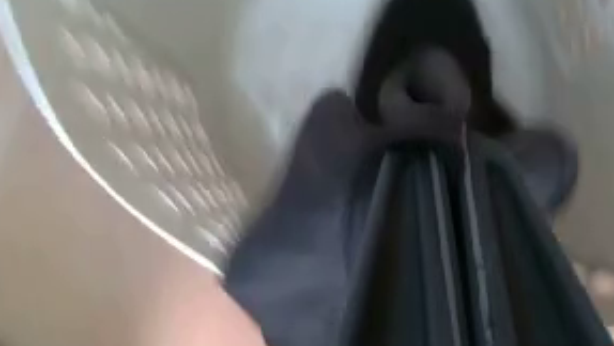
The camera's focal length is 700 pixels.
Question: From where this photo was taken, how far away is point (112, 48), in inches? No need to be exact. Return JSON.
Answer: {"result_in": 18}

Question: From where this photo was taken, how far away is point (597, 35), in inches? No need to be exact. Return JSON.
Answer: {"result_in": 21}

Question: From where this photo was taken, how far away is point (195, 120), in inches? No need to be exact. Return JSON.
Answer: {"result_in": 24}

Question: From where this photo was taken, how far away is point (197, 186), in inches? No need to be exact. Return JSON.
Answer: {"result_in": 19}

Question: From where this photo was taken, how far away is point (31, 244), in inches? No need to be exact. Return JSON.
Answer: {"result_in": 27}

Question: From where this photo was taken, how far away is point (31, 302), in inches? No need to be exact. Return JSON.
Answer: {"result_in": 27}

